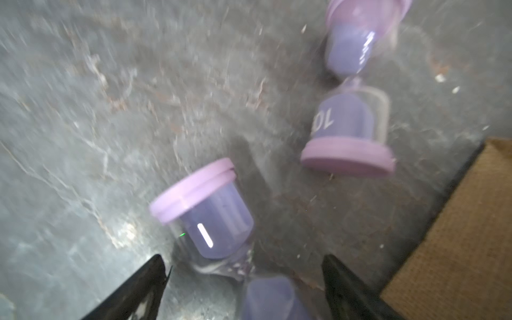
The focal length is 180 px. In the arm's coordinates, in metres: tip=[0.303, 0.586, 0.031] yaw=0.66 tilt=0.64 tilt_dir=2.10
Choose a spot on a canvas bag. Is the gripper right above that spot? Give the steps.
Canvas bag: pixel (456, 235)
Going straight down, the gripper lands at: (247, 254)
Gap right in the picture: about 0.122 m
Gap up in the picture: about 0.012 m
Picture right, in the arm's axes = (cos(yaw), sin(yaw)) = (cos(0.66), sin(0.66)) = (0.790, 0.613)
Picture up, in the arm's axes = (-sin(yaw), cos(yaw)) = (-0.613, 0.790)
Move = gap right * picture right + gap up * picture up = 0.122 * (0.790, 0.613) + 0.012 * (-0.613, 0.790) = (0.089, 0.084) m
New position = tip + move = (0.303, 0.586) + (0.089, 0.084) = (0.392, 0.670) m
Length of the move = sqrt(0.089^2 + 0.084^2) = 0.122 m
Lined up (within 0.02 m)? 0.122 >= 0.02, so no
